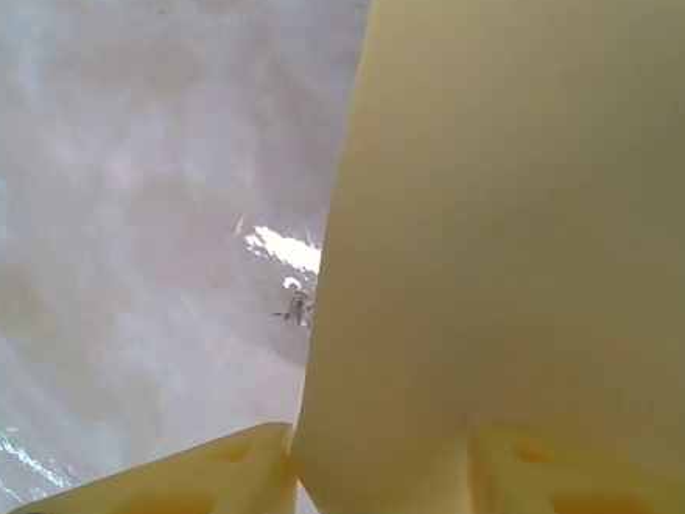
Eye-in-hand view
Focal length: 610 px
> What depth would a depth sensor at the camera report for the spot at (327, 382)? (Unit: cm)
10.4
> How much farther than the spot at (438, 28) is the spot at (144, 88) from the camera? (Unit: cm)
2.3
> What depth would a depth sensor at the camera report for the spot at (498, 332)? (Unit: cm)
9.0
